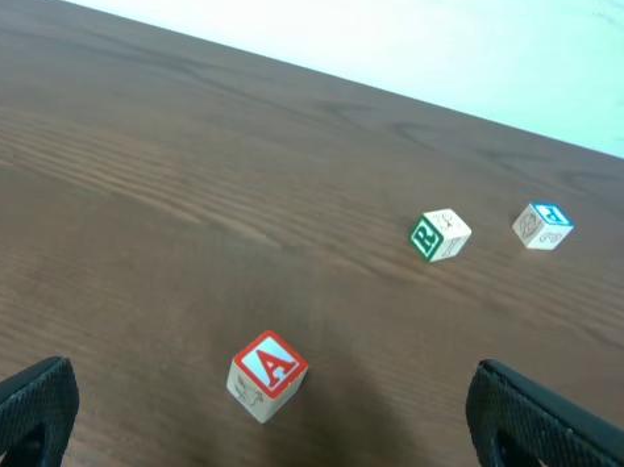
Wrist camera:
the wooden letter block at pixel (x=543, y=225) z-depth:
36 centimeters.
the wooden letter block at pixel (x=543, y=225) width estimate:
4 centimeters.
